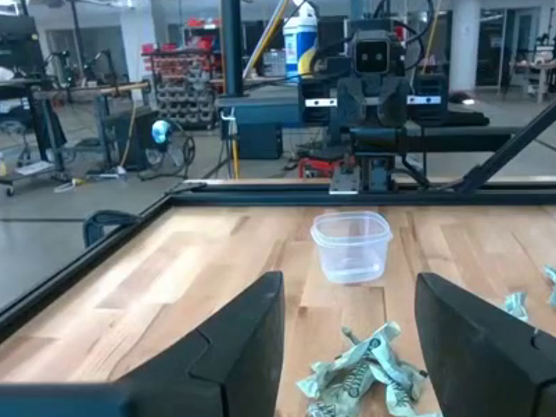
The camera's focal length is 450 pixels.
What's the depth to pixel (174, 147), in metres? It's 3.435 metres away.
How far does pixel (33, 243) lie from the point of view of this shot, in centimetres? Maybe 233.1 centimetres.
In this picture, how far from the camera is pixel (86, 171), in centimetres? That's 331.9 centimetres.
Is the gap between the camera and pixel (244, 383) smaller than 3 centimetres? no
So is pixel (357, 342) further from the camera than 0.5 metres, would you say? no
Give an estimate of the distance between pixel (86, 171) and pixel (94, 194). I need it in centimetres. Close to 50.7 centimetres.
